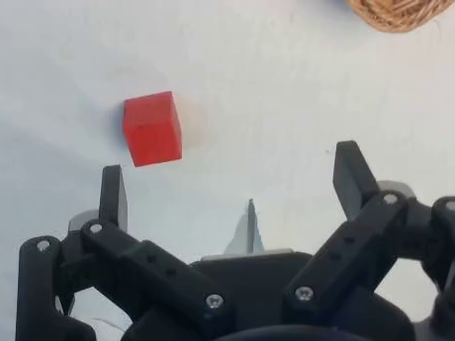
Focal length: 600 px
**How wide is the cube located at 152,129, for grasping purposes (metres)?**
0.058

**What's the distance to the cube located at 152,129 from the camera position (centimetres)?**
57.5

